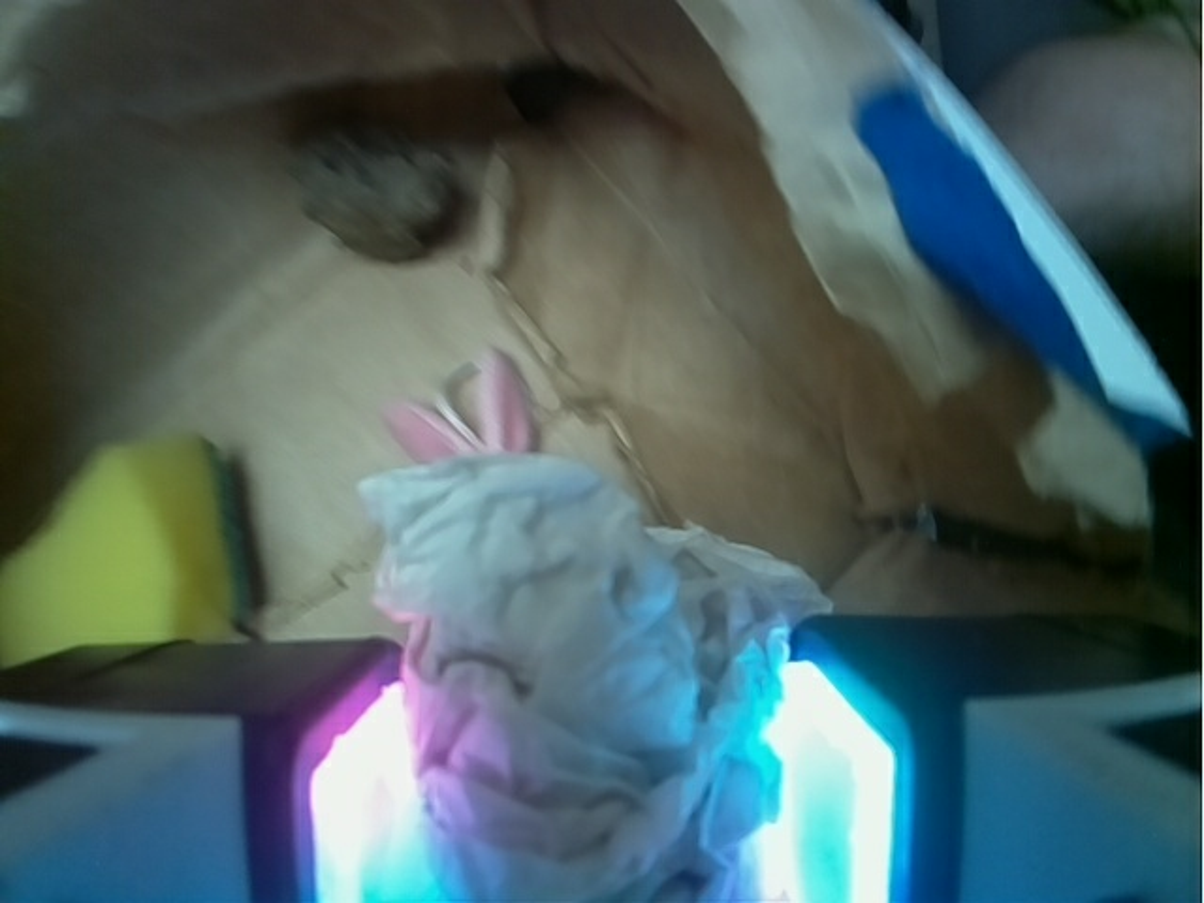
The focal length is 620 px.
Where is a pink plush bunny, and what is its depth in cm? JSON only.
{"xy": [433, 433], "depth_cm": 15.3}
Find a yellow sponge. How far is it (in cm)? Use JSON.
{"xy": [136, 563], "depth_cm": 12.6}
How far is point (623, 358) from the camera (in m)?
0.174
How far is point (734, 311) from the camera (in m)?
0.180
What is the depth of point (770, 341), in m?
0.180
